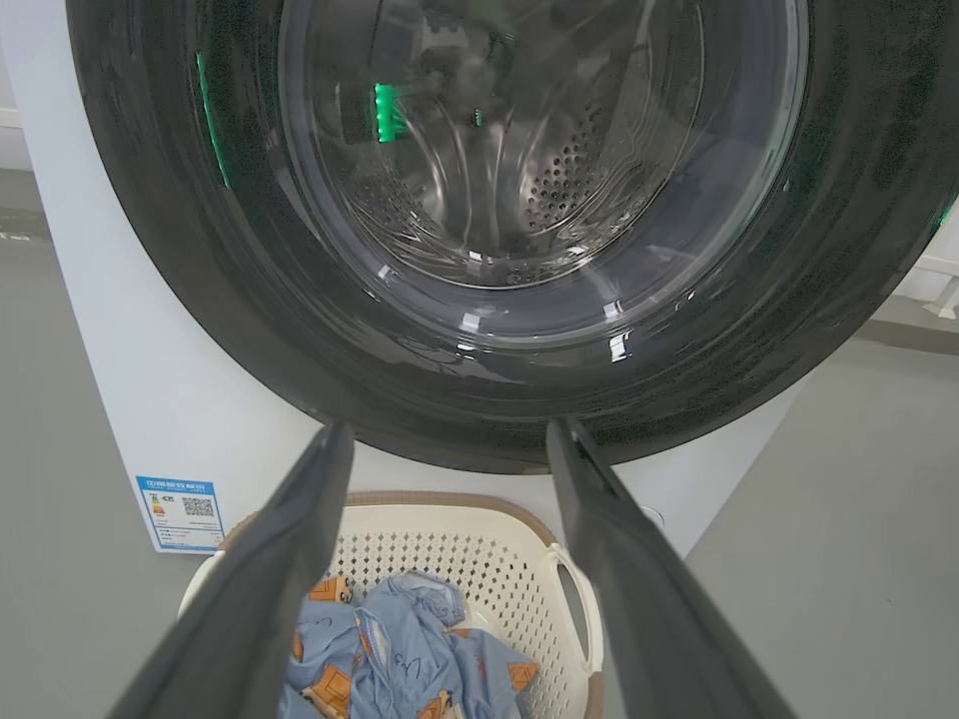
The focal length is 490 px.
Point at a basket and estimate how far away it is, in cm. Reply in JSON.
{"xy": [472, 540], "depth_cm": 47.4}
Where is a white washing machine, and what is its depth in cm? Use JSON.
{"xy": [441, 221], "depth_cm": 35.7}
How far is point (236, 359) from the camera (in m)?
0.328
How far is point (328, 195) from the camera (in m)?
0.314
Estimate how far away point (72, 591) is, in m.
0.452
